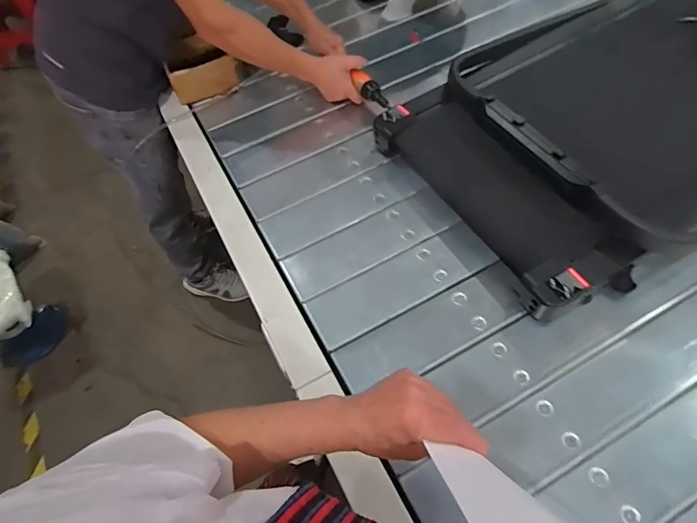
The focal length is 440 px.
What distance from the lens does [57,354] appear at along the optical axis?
1.56 meters

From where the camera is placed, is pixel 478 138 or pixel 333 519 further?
pixel 478 138

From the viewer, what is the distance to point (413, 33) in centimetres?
116.7

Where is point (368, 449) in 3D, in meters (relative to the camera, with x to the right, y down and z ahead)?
(0.017, 0.155, 0.364)

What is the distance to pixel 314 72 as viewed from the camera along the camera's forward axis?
95.9 cm

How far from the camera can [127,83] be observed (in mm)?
956

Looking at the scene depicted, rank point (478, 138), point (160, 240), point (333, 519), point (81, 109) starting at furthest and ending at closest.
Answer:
point (160, 240) > point (81, 109) > point (478, 138) > point (333, 519)

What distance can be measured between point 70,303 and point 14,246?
0.41 m

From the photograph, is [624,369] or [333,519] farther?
[624,369]

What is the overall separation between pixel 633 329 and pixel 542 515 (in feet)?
1.62

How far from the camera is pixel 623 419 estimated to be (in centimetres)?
62.0

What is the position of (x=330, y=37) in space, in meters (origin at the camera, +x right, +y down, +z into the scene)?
(-0.043, -0.521, 1.027)

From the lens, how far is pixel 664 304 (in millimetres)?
706

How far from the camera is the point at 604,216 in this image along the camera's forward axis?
687 mm

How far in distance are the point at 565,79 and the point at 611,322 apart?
51.2 centimetres

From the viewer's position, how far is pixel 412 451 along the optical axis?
35.7 cm

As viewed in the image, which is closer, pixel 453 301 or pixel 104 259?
pixel 453 301

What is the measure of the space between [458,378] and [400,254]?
0.784ft

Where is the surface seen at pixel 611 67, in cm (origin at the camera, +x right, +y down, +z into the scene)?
(53.0, -39.1, 90.3)

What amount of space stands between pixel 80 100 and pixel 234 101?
343mm

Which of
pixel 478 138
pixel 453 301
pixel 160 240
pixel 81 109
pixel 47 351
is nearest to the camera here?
pixel 453 301

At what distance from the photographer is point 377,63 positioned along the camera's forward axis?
1089mm

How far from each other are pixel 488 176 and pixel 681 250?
352mm
